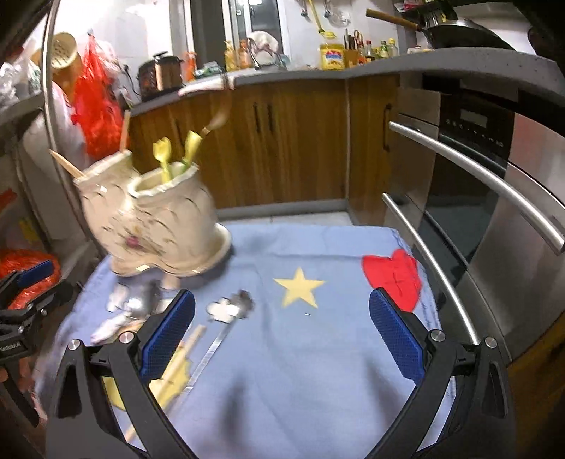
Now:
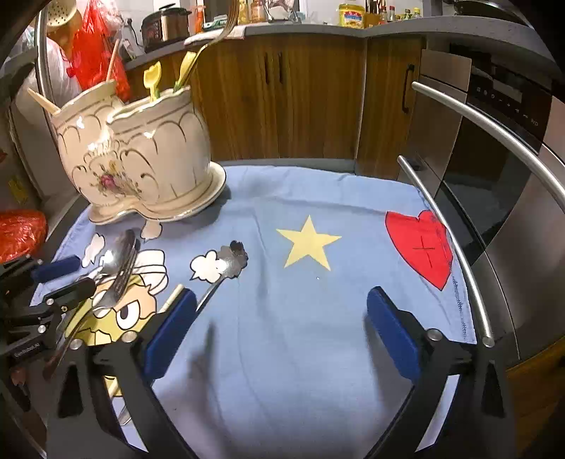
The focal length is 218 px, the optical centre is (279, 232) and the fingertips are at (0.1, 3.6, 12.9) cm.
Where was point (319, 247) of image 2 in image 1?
[308, 291]
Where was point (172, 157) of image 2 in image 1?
[189, 226]
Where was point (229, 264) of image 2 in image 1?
[238, 308]
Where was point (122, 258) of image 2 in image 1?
[149, 305]
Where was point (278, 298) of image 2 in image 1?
[279, 329]
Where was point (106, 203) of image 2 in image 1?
[129, 259]
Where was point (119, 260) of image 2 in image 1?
[146, 306]
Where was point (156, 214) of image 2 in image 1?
[176, 269]
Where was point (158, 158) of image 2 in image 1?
[177, 227]
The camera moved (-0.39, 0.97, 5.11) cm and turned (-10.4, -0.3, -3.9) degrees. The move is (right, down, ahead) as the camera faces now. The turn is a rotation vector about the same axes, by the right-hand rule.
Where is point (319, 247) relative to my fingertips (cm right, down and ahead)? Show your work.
Same point in image 1: (308, 291)
Lens distortion: small
With the camera's turn undone = (308, 291) rotated by (10.4, 0.3, 3.9) degrees = (306, 252)
Shift in x = 306 - 319 = -13 px
Pixels from centre = 306 - 279 = 27 px
Depth = (focal length · move right - pixels from centre · move ahead) / shift = (218 · (-0.39) - 27 · 5.11) / (-13) = (-85.02 - 137.97) / (-13) = -222.99 / (-13) = 17.2 cm
Right of the camera = (x - centre x) · depth / focal length = (319 - 279) · 17.2 / 218 = 3.2 cm
Down from the camera = (y - centre y) · depth / focal length = (247 - 232) · 17.2 / 218 = 1.2 cm
From the fingertips = (right, down, depth) - fingertips = (3.2, 1.2, 17.2) - (0.1, 3.6, 12.9) = (3.1, -2.4, 4.3) cm
Is that point where the fingertips would close? no
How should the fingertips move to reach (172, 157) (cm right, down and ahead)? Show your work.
Same point in image 1: (189, 226)
Lens distortion: too large to triangulate
Depth by eye ≈ 14.5 cm
Right of the camera ≈ -8.2 cm
Down from the camera ≈ -5.7 cm
From the fingertips = (right, down, depth) - fingertips = (-8.2, -5.7, 14.5) - (0.1, 3.6, 12.9) = (-8.3, -9.3, 1.6) cm
Is that point where the fingertips would close? no
